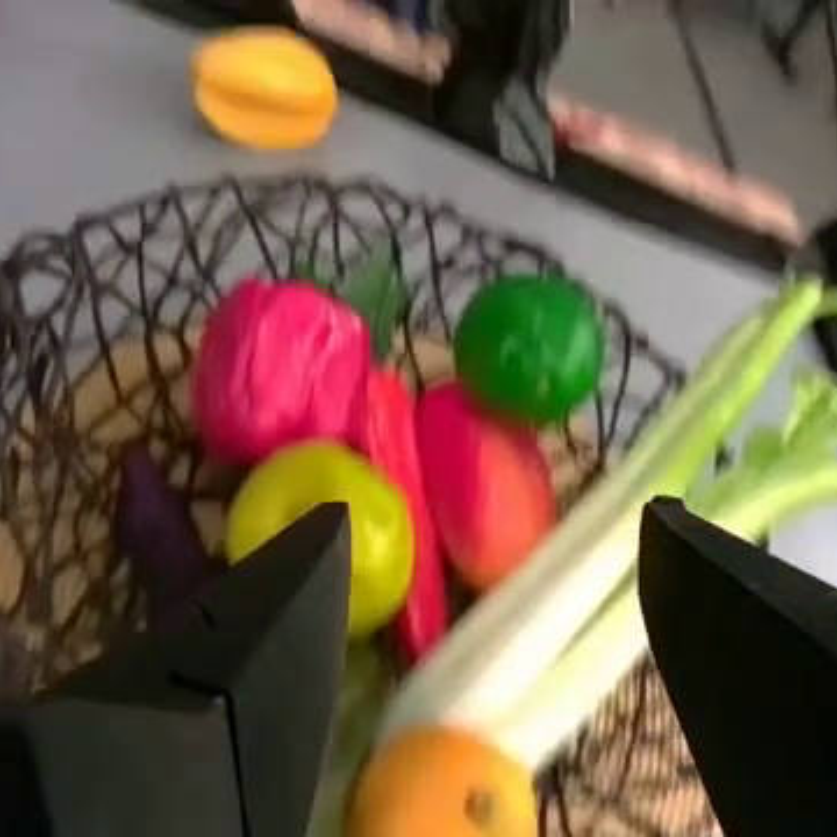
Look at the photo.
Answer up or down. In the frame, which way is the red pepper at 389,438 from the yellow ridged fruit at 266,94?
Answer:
down
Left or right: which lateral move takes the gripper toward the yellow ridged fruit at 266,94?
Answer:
left
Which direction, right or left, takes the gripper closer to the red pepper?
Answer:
left
